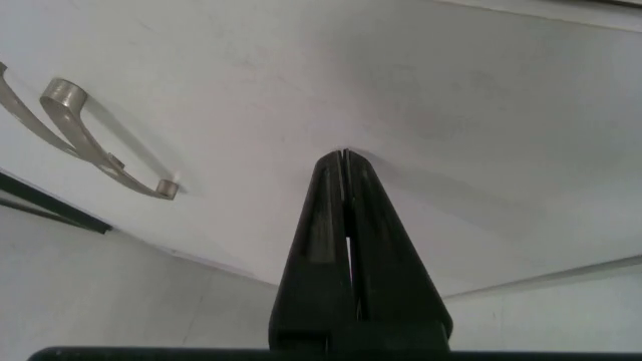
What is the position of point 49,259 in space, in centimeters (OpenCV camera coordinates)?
(-79.4, 23.7, 96.7)

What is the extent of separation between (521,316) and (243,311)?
693 millimetres

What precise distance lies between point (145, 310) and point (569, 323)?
1.078 meters

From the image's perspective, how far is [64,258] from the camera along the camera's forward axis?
964mm

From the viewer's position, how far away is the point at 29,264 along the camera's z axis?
0.969 metres

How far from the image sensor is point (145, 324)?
870 mm

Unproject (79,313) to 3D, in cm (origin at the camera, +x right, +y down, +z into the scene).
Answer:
(-65.3, 36.8, 89.6)

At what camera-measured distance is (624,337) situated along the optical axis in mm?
767

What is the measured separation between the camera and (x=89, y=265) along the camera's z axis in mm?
949

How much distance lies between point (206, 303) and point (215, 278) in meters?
0.067

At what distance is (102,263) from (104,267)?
15 millimetres

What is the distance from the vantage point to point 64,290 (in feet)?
3.045

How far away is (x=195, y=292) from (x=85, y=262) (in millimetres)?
357

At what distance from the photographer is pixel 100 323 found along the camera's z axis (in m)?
0.879

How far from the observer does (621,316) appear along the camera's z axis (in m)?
0.785

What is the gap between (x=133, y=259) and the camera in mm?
946

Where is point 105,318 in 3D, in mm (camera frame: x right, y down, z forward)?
(-575, 377, 885)

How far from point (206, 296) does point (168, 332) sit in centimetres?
13.2
